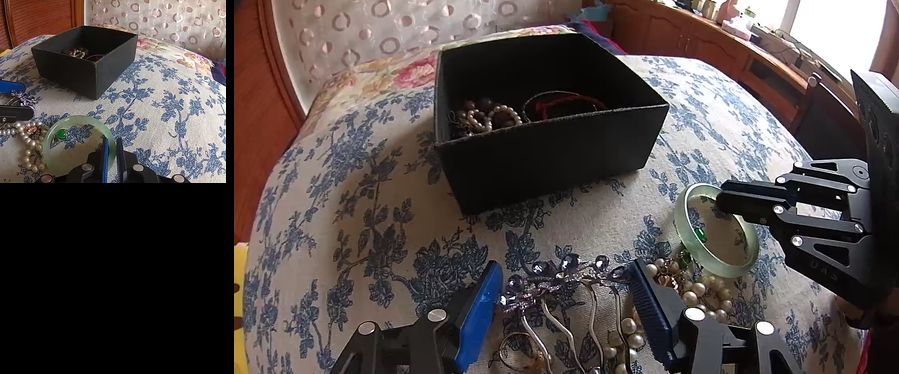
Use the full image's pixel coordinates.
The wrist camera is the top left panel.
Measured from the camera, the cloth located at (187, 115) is 158 mm away.
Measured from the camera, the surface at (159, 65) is 248 mm away.
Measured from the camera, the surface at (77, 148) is 119 mm away.
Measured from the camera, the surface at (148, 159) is 113 mm away.
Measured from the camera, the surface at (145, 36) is 1255 mm away.
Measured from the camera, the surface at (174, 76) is 224 mm away.
